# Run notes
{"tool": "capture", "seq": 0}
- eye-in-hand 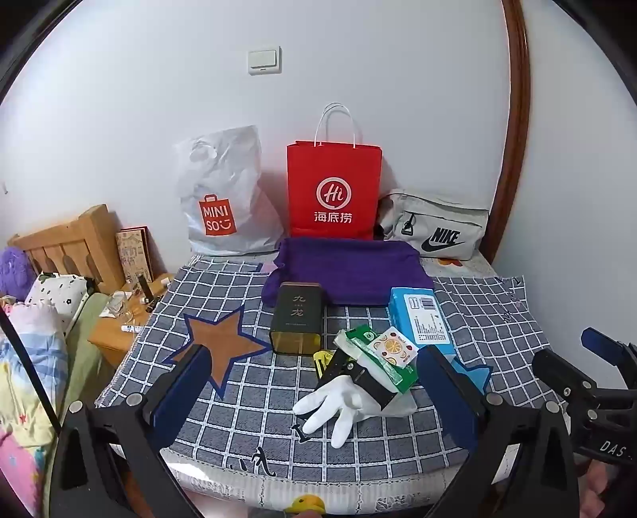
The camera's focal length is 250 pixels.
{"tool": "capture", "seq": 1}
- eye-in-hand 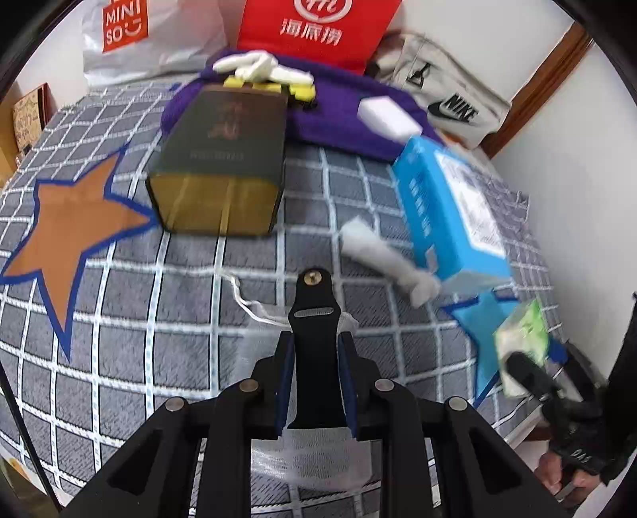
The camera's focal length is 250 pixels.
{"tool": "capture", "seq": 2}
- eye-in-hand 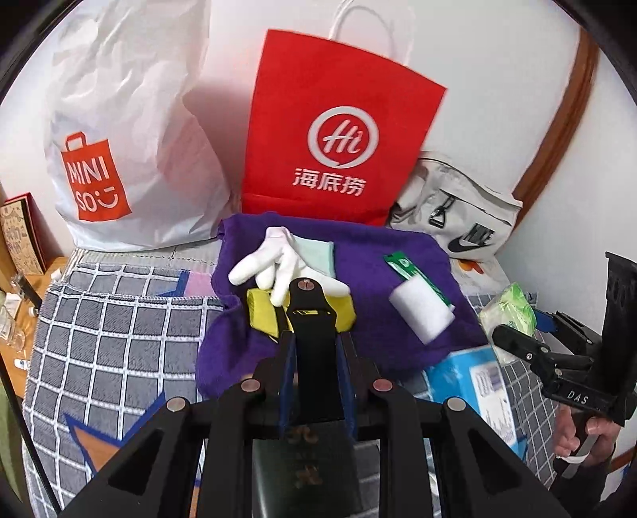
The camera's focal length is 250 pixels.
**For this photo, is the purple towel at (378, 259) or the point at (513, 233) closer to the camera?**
purple towel at (378, 259)

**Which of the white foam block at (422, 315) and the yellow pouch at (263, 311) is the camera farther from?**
white foam block

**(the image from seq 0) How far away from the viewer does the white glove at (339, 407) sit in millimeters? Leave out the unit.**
278

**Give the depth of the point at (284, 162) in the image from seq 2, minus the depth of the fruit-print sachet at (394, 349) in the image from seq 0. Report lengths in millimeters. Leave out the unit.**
-51

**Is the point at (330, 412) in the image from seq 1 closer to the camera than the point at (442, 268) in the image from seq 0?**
Yes.

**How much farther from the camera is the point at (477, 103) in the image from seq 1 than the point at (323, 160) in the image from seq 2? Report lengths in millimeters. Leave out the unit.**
45

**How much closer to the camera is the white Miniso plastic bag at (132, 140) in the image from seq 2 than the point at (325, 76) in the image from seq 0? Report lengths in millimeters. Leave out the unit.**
353

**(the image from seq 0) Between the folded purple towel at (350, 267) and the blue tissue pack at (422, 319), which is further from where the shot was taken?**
folded purple towel

